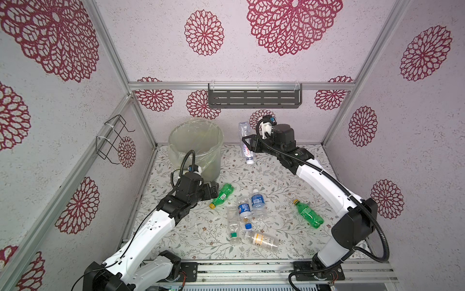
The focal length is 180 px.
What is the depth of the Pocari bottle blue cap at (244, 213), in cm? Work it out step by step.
Real size ~ 17.2 cm
Endpoints: (242, 196), (246, 230)
Apparent size = sqrt((246 - 242)**2 + (230 - 196)**2) = 34 px
Depth = focal length * real size / apparent size = 180 * 17.2 / 34 = 91.1 cm
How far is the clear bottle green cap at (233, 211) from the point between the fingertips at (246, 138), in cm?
36.2
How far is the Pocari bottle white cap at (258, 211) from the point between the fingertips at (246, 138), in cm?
39.7
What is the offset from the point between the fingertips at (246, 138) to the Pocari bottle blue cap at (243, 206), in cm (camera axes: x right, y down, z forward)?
-0.4, 32.1, 10.1
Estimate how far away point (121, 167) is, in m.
0.931
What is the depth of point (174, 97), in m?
1.016
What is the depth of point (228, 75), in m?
0.924
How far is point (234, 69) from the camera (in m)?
0.898
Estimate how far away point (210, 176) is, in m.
1.027
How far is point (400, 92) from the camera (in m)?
0.724
